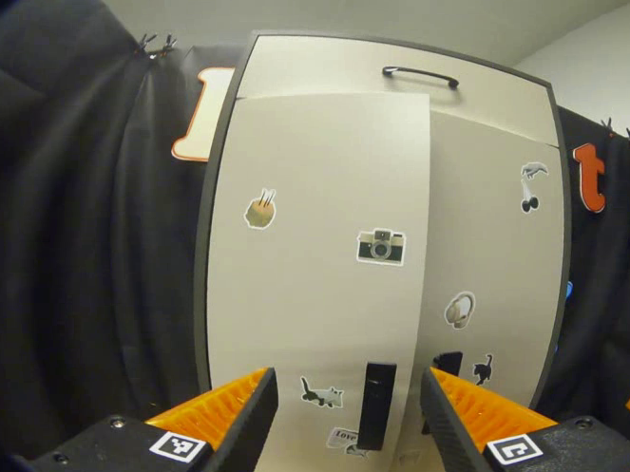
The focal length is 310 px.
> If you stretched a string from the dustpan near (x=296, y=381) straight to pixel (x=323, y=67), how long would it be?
I can't tell, because I don't see any dustpan.
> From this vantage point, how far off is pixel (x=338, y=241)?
I'd say 28.4 centimeters.
